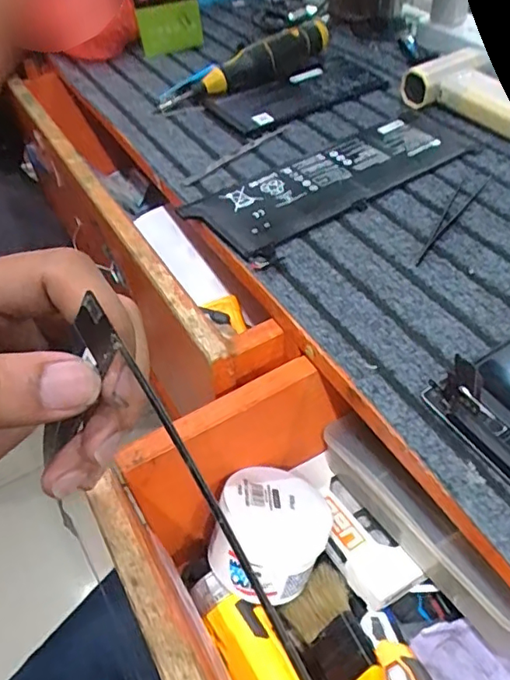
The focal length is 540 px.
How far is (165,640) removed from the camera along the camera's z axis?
0.245 meters

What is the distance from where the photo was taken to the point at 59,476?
0.183m

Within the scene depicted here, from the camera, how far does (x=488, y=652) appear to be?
34.4 cm

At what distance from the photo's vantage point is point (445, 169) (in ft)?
1.556

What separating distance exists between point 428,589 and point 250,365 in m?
0.203

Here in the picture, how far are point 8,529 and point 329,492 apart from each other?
2.928ft

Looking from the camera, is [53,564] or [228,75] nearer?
[228,75]

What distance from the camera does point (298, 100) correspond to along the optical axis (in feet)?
1.890

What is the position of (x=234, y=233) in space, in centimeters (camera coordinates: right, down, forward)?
(-1.6, -8.2, 41.7)

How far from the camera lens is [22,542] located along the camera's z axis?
1060 mm

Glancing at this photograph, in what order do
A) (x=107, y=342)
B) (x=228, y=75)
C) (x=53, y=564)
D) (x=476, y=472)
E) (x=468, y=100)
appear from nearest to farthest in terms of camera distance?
(x=107, y=342), (x=476, y=472), (x=468, y=100), (x=228, y=75), (x=53, y=564)

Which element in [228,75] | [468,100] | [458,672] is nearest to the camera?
[458,672]

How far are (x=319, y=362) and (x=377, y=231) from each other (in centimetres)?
13.5

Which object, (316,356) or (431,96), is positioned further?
(431,96)

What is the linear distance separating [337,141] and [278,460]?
0.303m

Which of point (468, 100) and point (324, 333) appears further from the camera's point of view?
point (468, 100)

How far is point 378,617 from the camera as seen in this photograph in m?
0.361

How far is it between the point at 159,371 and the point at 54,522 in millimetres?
363

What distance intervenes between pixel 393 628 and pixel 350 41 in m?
0.644

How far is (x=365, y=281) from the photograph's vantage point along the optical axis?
38.6cm

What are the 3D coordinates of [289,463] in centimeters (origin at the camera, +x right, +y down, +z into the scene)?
(2.8, 9.8, 43.1)

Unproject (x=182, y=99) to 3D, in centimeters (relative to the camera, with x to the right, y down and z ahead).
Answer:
(-7.8, -25.9, 58.2)

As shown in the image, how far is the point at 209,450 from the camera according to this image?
0.361 meters
